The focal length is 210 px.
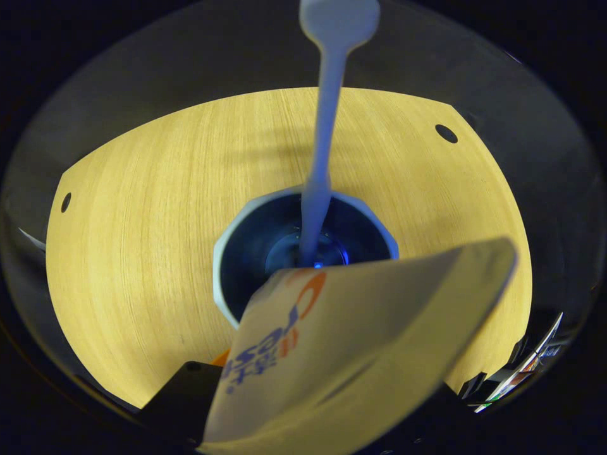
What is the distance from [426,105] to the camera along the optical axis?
223 mm

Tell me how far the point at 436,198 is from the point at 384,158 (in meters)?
0.08

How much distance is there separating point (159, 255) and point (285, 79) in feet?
1.03

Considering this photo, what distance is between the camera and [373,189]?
18.5 cm

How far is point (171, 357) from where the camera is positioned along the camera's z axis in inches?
5.60

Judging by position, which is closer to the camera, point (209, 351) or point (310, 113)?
point (209, 351)

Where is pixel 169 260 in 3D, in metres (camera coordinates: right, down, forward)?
(-0.138, 0.038, 0.173)

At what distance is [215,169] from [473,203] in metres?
0.32

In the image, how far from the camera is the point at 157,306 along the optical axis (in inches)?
6.33

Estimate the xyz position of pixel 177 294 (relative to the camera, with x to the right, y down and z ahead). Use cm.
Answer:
(-12.7, 7.6, 16.5)

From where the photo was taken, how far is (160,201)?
188 millimetres

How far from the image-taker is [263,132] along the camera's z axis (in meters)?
0.21

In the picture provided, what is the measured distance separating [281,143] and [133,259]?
228 mm

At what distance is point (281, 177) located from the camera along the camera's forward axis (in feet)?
0.63

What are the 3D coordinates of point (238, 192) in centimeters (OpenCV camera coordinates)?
(-6.5, -4.0, 19.0)

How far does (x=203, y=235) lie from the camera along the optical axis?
0.18 m

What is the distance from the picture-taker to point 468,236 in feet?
0.59

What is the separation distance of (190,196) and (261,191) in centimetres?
7.9

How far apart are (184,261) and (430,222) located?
257 millimetres
